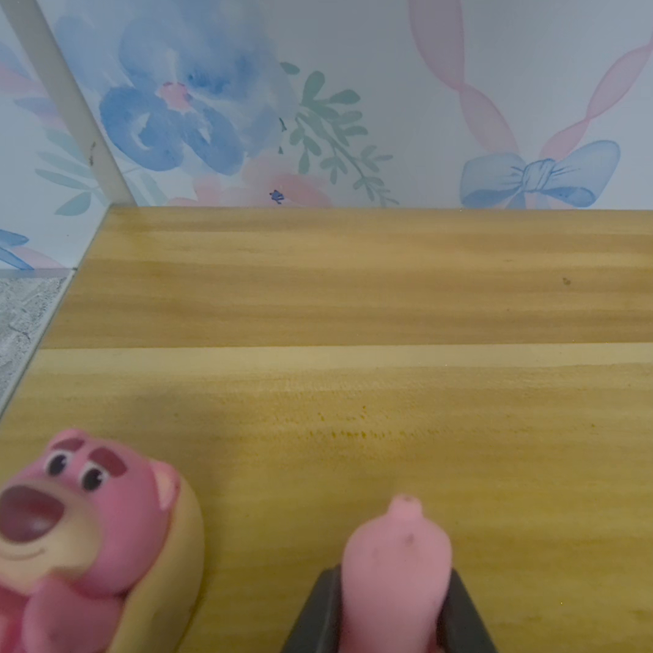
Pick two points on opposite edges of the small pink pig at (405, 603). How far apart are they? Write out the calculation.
Physical size: about 1.9 cm
Edge pixels: (341, 603), (443, 604)
Apparent size = sqrt((443 - 341)^2 + (604 - 603)^2) = 102 px
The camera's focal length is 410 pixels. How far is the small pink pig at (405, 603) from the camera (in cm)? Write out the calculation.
Depth = focal length * physical size / apparent size = 410 * 1.9 / 102 = 7.6 cm
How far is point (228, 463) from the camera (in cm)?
12.7
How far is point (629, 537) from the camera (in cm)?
12.0
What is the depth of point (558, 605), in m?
0.110
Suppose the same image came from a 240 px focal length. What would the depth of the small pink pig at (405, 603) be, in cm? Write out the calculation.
Depth = focal length * physical size / apparent size = 240 * 1.9 / 102 = 4.5 cm
